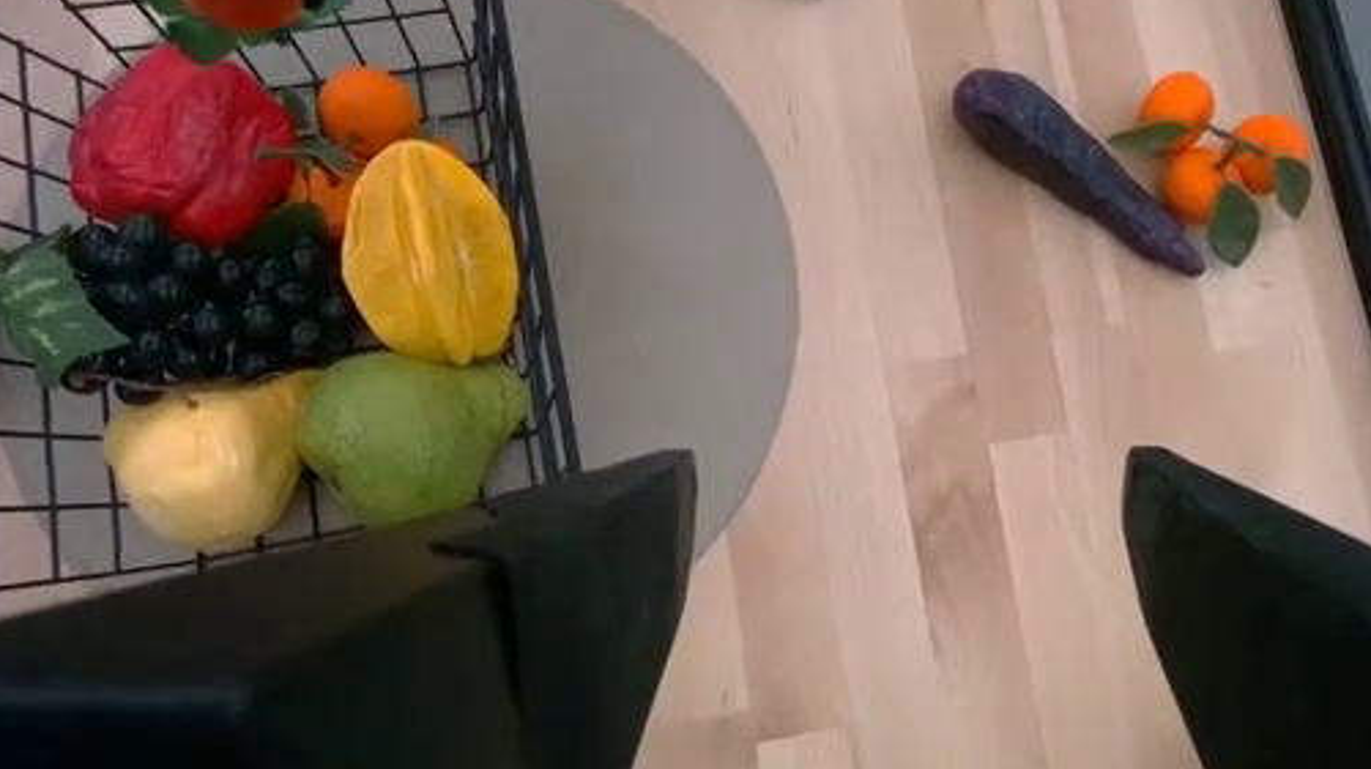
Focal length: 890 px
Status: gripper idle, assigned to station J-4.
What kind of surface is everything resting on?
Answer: Everything is on a light wooden surface, with a flat round piece lying on part of it.
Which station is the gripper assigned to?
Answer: The gripper is assigned to station J-4.
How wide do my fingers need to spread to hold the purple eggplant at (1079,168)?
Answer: 3.6 cm
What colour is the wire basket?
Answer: Black
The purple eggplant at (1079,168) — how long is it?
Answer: 16.9 cm
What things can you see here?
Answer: There is a wire basket of fruit, an eggplant, a bunch of small orange fruits with leaves, a round grey mat and two dark gripper fingers.
